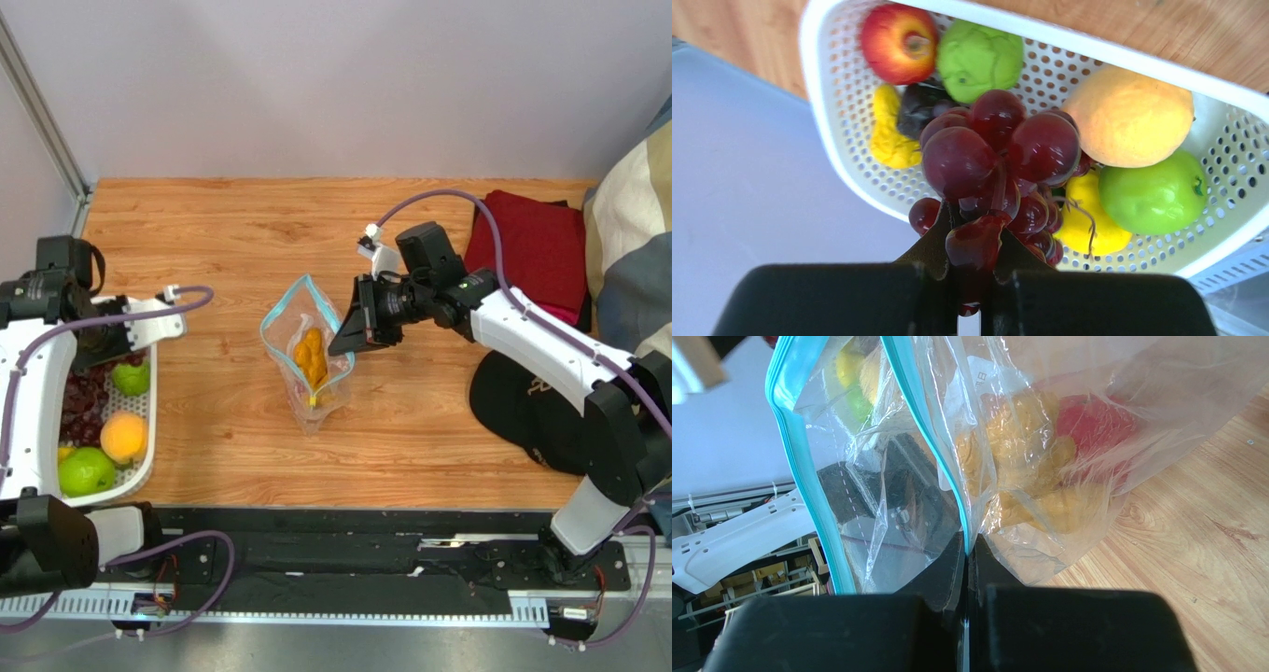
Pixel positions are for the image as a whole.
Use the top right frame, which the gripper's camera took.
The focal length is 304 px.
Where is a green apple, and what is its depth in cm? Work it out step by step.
Position in the image: (980, 59)
Edges: (937, 54), (1018, 77)
Size in pixels = √((1018 - 937)² + (77 - 54)²) = 84 px
Physical size ≈ 6.4 cm
Depth = focal length × physical size / size in pixels = 304 × 6.4 / 84 = 23.2 cm
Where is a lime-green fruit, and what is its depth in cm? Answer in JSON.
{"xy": [1154, 193], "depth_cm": 22.6}
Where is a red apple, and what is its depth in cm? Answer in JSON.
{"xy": [898, 42], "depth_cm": 22.3}
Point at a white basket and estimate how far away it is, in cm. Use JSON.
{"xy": [847, 175], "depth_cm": 32.6}
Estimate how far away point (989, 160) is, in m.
0.104
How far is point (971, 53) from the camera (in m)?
0.211
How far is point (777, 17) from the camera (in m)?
0.327
